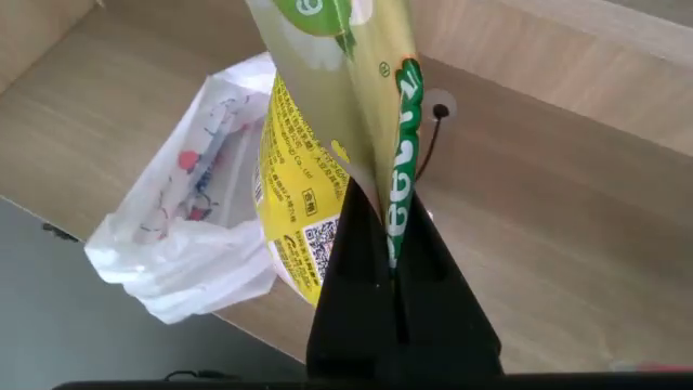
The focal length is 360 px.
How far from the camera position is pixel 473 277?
450 mm

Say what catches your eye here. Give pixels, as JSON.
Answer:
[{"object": "pouch", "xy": [325, 76]}]
